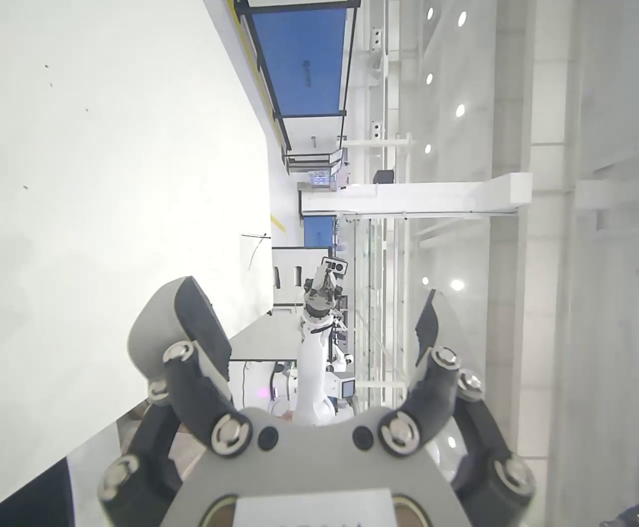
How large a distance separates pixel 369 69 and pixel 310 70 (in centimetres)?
366.8

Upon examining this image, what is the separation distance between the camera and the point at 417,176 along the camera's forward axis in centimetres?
481.8

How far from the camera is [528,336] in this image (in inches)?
103.37

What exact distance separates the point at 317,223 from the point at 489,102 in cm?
328.8

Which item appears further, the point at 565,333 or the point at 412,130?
the point at 412,130

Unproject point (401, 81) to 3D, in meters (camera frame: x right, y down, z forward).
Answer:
(1.833, -4.275, 4.789)

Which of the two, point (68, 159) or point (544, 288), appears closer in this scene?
point (68, 159)

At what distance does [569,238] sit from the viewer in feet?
8.043

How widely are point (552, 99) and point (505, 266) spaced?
203.7 centimetres

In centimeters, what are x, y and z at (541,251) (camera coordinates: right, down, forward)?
(263.7, -32.5, 258.1)

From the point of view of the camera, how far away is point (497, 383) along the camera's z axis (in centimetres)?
326.6

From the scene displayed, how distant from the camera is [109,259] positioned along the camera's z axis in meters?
0.204

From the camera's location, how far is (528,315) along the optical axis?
103.15 inches

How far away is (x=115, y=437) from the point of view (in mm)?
568

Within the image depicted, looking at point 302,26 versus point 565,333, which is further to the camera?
point 565,333

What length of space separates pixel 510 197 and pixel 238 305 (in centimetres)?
346.8

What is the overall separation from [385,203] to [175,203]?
13.494ft

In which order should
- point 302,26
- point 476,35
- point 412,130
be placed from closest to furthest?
1. point 302,26
2. point 476,35
3. point 412,130

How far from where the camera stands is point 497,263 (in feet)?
10.822

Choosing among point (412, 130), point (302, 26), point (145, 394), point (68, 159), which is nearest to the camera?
point (68, 159)

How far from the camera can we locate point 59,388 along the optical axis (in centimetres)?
16.0

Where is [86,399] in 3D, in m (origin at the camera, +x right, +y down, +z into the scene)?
(-0.188, 0.099, 0.179)

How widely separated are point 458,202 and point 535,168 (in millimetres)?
979
